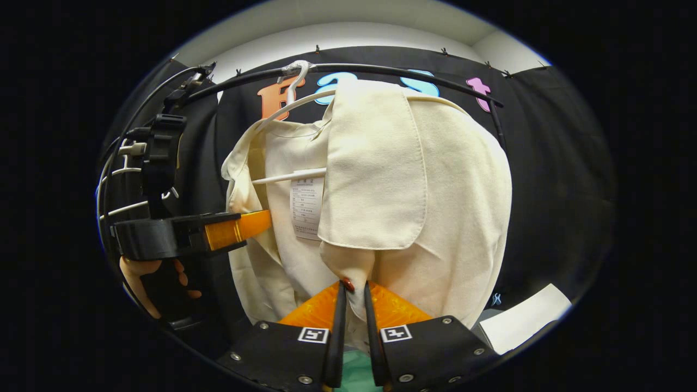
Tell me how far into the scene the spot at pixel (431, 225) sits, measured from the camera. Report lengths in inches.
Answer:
5.0 inches
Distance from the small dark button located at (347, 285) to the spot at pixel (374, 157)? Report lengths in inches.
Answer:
4.8 inches
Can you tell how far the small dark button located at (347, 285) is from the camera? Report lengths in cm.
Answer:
13.3 centimeters
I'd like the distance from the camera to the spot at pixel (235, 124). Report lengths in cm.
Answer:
79.0 centimeters
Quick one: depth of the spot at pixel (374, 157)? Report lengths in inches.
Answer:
5.1 inches
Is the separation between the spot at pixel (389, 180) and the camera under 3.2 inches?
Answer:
no
